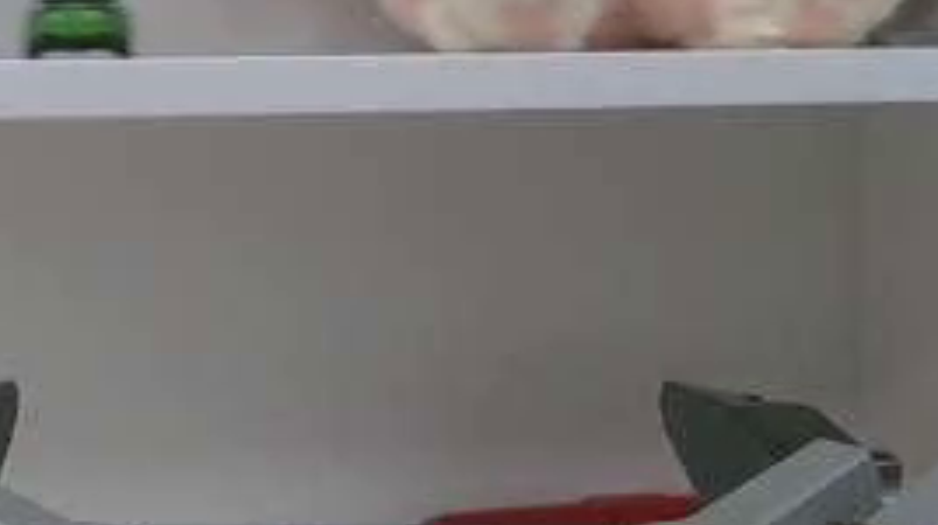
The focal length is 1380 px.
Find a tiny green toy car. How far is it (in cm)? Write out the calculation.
Position in the image: (75, 22)
Edges: (28, 25), (126, 21)
Size in the image = sqrt((126 - 28)^2 + (25 - 21)^2) = 98 px
True size: about 3.5 cm
Depth = focal length * true size / size in the image = 1380 * 3.5 / 98 = 49.3 cm
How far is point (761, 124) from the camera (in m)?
0.708
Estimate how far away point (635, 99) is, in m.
0.449
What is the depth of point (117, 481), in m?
0.673
